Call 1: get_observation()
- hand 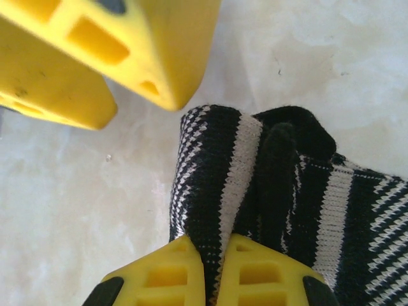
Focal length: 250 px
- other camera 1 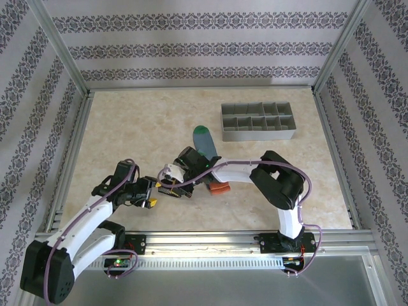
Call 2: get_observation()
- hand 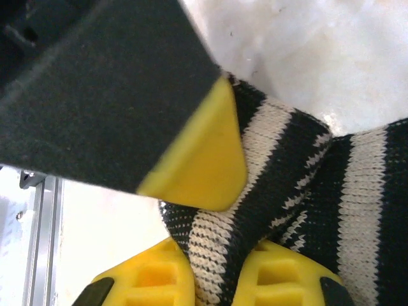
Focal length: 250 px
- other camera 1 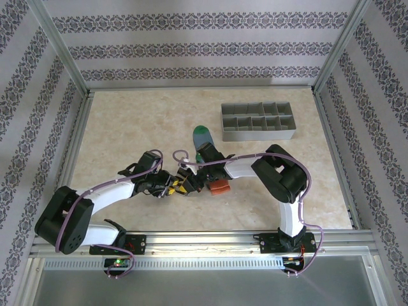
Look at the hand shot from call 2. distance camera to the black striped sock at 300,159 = 3 in
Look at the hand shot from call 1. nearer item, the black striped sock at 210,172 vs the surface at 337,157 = The black striped sock at 210,172
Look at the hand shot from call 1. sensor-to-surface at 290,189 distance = 4 in
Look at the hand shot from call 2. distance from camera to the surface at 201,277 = 3 in
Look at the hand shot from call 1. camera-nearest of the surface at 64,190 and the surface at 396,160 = The surface at 396,160
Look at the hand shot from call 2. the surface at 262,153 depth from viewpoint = 3 in
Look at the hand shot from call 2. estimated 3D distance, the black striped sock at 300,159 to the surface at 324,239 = 1 in
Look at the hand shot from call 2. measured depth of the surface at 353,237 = 3 in
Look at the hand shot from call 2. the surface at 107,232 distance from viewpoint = 7 in
